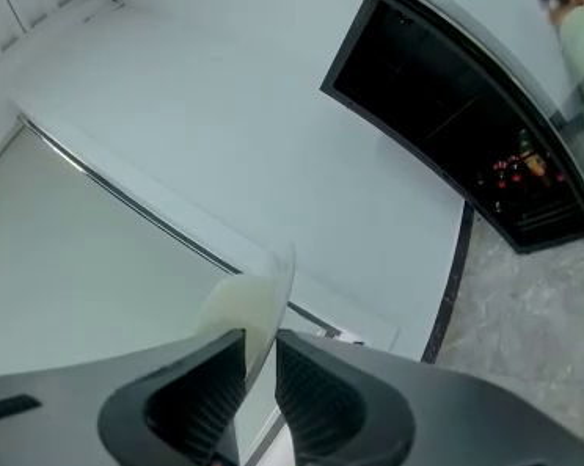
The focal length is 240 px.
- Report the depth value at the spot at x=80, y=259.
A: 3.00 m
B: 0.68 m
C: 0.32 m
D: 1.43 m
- B
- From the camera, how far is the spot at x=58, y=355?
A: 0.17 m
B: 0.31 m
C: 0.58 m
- C
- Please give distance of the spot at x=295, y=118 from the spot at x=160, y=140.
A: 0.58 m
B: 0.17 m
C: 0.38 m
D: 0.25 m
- A
